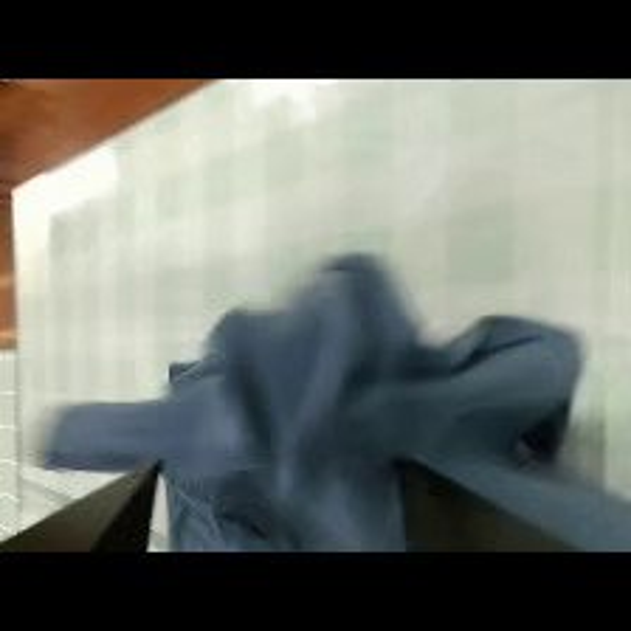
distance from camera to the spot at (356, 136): 40.7 cm
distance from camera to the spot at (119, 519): 15.6 cm
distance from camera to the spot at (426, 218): 36.8 cm
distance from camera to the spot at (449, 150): 35.7 cm
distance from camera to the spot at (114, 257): 65.5 cm
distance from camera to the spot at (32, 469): 82.0 cm
